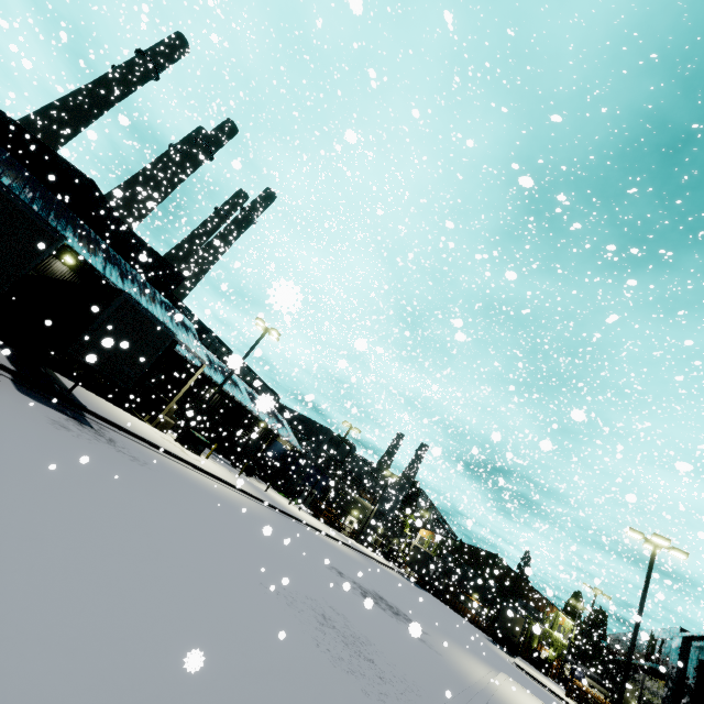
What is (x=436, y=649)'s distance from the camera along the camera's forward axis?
52.6 ft

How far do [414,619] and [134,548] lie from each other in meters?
19.0

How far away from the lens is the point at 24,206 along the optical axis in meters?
10.4

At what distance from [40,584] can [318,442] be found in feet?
147

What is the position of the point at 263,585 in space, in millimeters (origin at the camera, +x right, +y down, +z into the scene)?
(-2315, 6111, 9203)

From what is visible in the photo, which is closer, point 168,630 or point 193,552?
point 168,630

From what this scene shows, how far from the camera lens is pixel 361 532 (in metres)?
46.4

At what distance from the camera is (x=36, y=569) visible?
4.45 metres

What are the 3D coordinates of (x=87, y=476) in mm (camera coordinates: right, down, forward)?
(-6312, 2979, 8398)

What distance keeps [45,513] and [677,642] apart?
17.1 metres

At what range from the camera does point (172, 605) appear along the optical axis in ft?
18.5

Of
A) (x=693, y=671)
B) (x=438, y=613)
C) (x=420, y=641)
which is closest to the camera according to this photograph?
(x=693, y=671)

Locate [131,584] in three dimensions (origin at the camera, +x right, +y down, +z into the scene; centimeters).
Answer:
(-341, 359, 544)

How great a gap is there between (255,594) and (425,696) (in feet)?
17.9

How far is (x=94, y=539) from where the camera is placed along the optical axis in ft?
19.6

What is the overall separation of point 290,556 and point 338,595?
248 centimetres

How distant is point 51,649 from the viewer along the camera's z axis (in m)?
3.53

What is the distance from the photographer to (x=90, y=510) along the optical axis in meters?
6.86

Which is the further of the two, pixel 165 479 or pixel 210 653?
pixel 165 479

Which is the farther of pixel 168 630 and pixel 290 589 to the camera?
pixel 290 589

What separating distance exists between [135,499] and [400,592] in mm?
26577

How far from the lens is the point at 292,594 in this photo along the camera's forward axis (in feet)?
33.0

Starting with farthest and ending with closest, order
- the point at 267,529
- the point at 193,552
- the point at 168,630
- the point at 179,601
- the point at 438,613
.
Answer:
the point at 438,613
the point at 193,552
the point at 179,601
the point at 168,630
the point at 267,529
